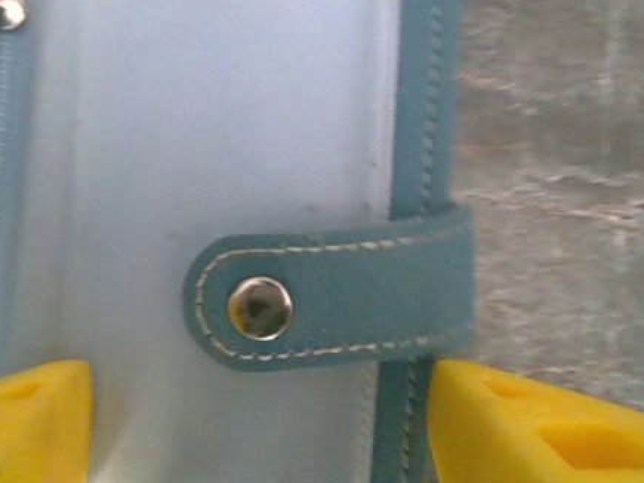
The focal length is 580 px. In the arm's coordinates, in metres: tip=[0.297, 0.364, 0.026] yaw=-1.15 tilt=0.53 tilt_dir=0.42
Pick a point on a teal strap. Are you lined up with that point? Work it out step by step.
Teal strap: at (344, 302)
Going straight down, the gripper lands at: (262, 387)
Error right in the image ≈ 0.011 m
Error up in the image ≈ 0.016 m
Image right, in the arm's axes = (cos(yaw), sin(yaw)) = (cos(-1.15), sin(-1.15)) = (0.408, -0.913)
Image up, in the arm's axes = (-sin(yaw), cos(yaw)) = (0.913, 0.408)
Move = error right × image right + error up × image up = 0.011 × (0.408, -0.913) + 0.016 × (0.913, 0.408) = (0.019, -0.004) m
Target = tip + move = (0.297, 0.364) + (0.019, -0.004) = (0.316, 0.360) m
Length of the move = √(0.019² + (-0.004)²) = 0.019 m
Lined up (within 0.02 m)? 0.019 < 0.02, so yes
